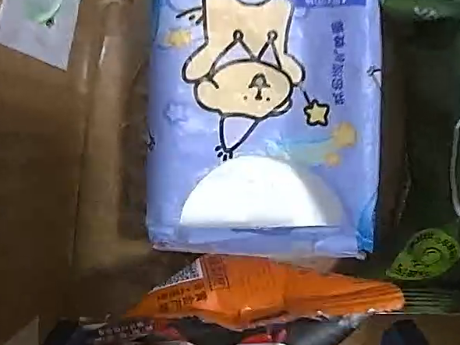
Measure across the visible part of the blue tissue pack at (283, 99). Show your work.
Real size ≈ 6.8 cm
Edges: (148, 98), (379, 101)
Size in pixels = sqrt((379 - 148)^2 + (101 - 98)^2) = 231 px
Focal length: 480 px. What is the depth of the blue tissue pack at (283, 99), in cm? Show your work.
Depth = focal length * real size / size in pixels = 480 * 6.8 / 231 = 14.1 cm
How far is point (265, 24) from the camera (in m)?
0.131
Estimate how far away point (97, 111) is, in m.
0.164
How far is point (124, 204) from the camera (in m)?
0.170
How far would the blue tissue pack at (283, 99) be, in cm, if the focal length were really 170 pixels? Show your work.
Depth = focal length * real size / size in pixels = 170 * 6.8 / 231 = 5.0 cm
